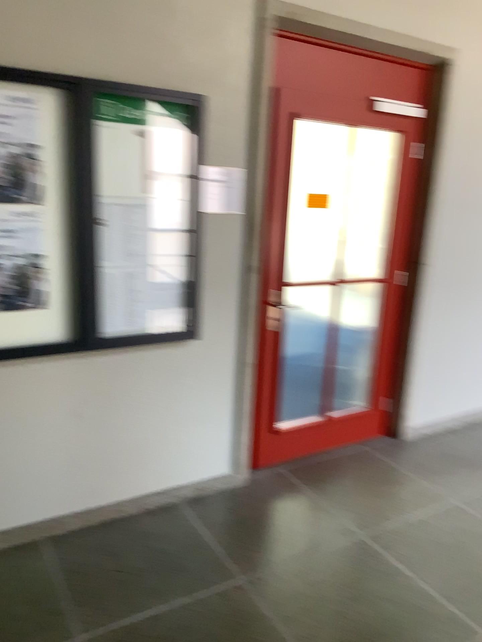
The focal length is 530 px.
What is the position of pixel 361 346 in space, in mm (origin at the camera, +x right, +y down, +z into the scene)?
(820, 217, 3600)

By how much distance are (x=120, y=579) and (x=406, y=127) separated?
2.87m

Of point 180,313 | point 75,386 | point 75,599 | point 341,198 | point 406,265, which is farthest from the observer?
point 406,265

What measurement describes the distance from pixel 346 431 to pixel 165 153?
2.10 metres

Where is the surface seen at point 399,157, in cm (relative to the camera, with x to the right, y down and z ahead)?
(98, -96, 329)

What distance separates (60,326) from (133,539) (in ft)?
3.41

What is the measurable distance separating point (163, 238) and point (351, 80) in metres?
1.38

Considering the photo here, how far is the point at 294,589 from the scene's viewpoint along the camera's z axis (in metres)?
2.21

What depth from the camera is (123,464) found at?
263 cm

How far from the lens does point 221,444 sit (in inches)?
116

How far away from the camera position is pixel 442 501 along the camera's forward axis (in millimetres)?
2912

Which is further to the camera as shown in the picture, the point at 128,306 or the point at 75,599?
the point at 128,306

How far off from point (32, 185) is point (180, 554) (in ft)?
5.58

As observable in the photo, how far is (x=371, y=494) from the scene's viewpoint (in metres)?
2.93

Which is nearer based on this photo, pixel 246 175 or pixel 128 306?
pixel 128 306

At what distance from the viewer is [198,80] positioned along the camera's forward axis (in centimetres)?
244

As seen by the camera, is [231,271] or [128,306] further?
[231,271]

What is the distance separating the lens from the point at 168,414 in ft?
8.88

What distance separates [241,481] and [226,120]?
1918 mm

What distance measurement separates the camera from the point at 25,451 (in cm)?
237

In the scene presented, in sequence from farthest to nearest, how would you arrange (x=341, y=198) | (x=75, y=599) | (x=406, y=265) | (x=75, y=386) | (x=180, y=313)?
(x=406, y=265), (x=341, y=198), (x=180, y=313), (x=75, y=386), (x=75, y=599)

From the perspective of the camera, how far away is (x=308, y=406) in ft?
11.2

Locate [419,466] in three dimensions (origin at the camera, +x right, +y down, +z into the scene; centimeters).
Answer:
(111, 94, 329)
